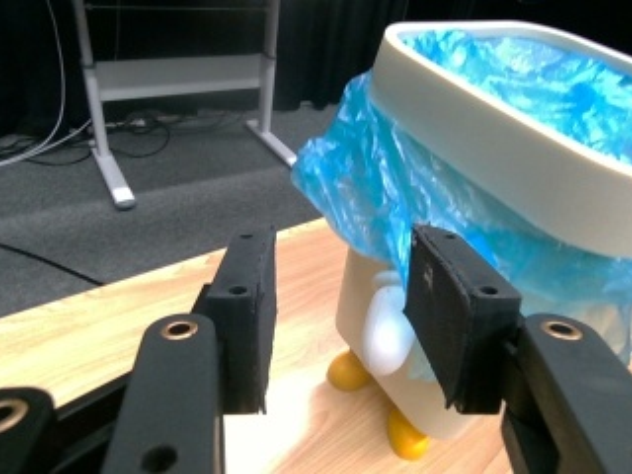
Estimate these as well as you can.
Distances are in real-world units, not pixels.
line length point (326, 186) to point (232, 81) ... 181.0 centimeters
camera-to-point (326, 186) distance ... 23.5 centimeters
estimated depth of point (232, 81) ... 187.9 centimeters
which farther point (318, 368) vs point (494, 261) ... point (318, 368)
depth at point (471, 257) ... 8.9 centimeters
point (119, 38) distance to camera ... 169.9 centimeters
